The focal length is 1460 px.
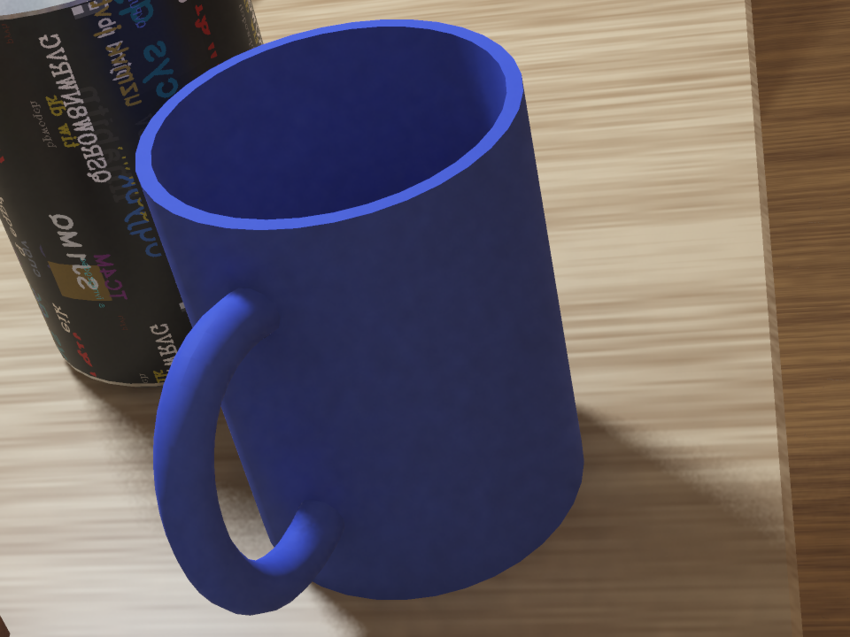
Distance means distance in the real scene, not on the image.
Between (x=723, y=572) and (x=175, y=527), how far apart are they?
11.1 cm

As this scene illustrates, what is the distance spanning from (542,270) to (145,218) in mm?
102

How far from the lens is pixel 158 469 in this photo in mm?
239

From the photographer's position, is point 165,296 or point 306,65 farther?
point 165,296

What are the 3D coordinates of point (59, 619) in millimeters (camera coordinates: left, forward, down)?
(78, 310, 64)

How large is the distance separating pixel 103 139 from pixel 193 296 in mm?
68

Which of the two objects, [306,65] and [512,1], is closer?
[306,65]

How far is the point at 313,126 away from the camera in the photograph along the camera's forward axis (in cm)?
30.7

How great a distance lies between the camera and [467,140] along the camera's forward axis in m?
0.300

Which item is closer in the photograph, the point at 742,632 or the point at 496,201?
the point at 496,201

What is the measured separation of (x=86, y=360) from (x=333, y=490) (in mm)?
110

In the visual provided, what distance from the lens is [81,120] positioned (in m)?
0.314

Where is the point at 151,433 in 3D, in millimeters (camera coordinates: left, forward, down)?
(66, 353, 28)

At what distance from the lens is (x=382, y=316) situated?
0.252 meters

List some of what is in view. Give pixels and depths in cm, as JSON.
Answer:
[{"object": "mug", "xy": [360, 316], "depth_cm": 25.2}]

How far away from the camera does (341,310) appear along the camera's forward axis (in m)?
0.251

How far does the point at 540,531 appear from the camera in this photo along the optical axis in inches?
11.78

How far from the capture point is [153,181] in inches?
10.27
